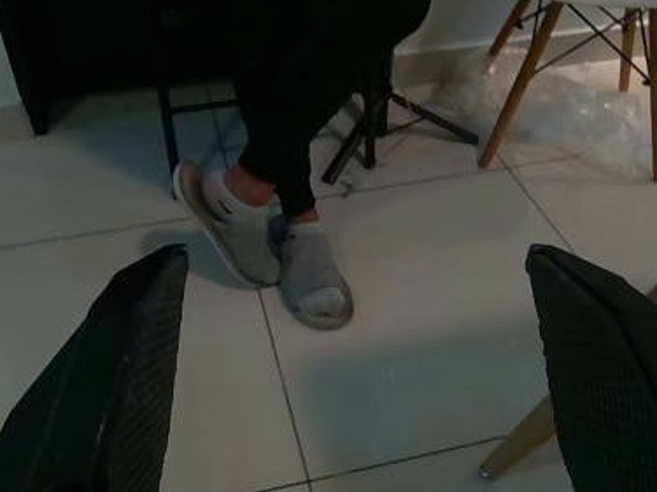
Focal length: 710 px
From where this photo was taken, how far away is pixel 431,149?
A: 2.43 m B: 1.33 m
B

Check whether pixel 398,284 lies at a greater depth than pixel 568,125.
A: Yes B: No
B

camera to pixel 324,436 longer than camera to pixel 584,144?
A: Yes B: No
B

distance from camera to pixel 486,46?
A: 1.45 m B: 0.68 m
A

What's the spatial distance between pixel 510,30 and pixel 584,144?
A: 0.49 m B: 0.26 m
B

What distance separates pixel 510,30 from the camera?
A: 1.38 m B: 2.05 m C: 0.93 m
A

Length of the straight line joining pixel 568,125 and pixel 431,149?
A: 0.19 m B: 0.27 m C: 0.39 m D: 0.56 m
B

